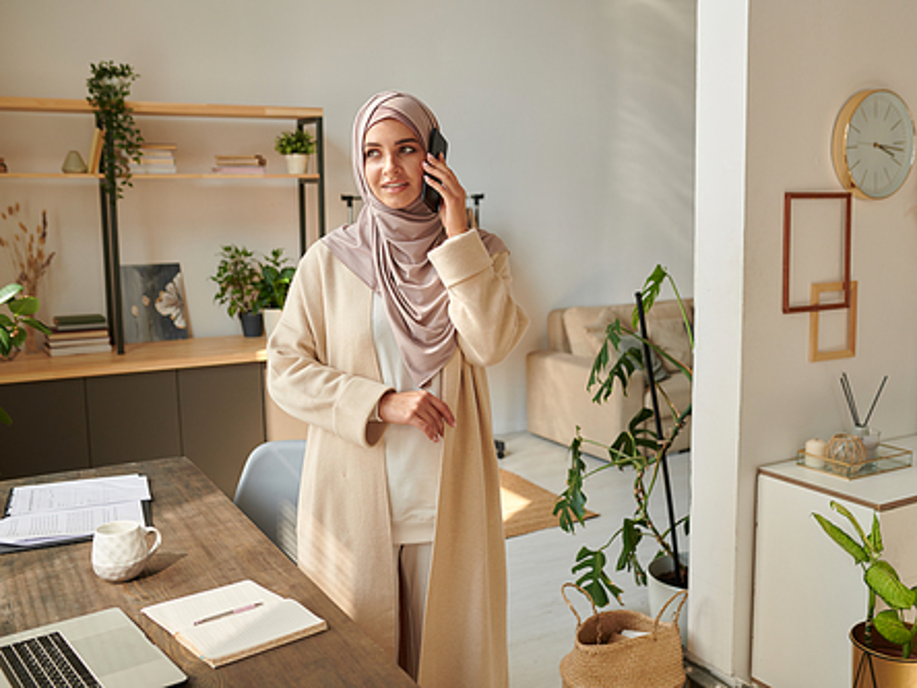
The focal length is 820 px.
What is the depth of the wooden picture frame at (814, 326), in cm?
233.4
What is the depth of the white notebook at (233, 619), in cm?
120.9
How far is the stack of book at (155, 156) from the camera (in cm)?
388.9
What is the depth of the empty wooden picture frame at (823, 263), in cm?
227.3
